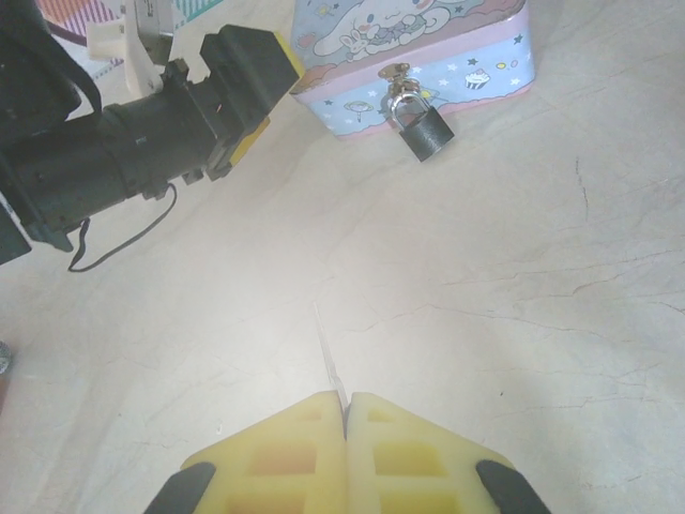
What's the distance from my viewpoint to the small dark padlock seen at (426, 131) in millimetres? Approximately 302 mm.
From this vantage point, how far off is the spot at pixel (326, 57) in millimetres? Approximately 313 mm.
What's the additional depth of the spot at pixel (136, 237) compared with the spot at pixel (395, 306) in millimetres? Approximately 184 mm.
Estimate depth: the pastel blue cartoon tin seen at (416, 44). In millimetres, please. Approximately 276 mm.
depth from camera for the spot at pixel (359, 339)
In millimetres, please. Approximately 312 mm.
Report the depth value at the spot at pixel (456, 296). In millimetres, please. Approximately 285 mm.
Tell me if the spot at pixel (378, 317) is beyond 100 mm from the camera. Yes.
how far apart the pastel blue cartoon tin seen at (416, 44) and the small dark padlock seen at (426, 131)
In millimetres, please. Approximately 57 mm.
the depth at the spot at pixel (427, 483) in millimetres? Approximately 59 mm.
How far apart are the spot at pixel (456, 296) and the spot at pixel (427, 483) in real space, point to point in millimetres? Approximately 237 mm.
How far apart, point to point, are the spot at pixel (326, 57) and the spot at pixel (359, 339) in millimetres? Approximately 212 mm.
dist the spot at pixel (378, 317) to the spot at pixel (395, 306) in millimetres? Approximately 15 mm.
